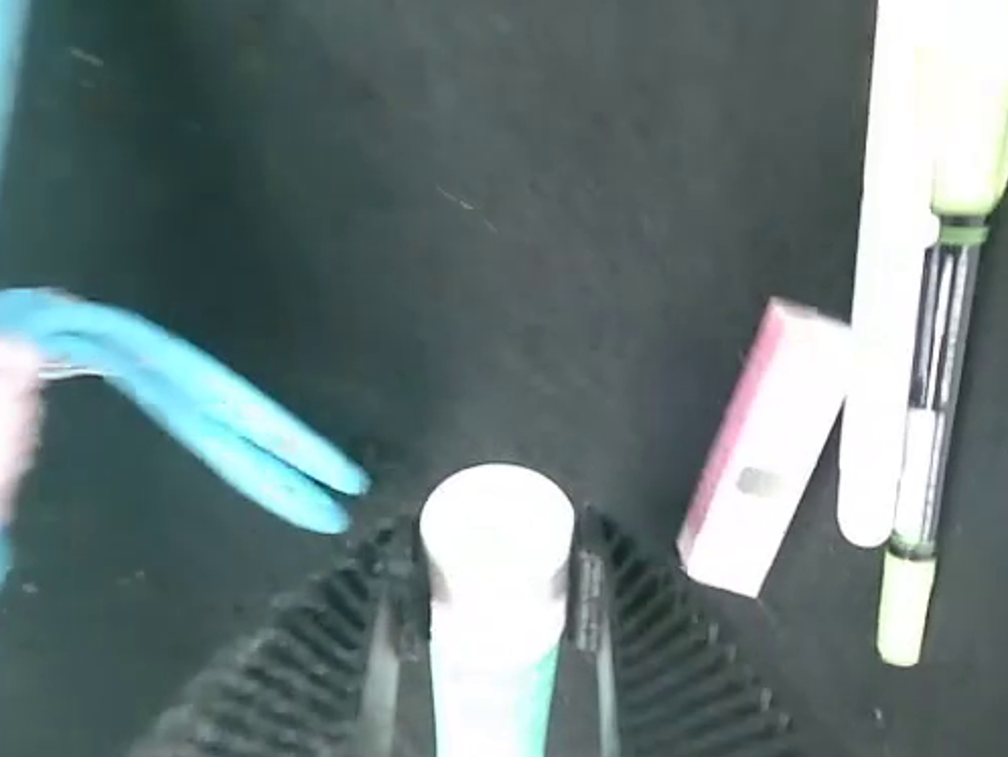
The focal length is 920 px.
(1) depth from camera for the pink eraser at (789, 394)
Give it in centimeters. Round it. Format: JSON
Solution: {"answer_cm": 18}
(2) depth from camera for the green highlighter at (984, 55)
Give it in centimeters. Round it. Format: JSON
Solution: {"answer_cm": 16}
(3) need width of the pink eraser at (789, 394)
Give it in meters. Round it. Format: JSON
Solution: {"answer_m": 0.02}
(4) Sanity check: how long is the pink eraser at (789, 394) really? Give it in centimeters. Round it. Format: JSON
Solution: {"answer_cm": 6}
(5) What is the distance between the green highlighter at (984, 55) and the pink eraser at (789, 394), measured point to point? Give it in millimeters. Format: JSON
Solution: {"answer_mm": 69}
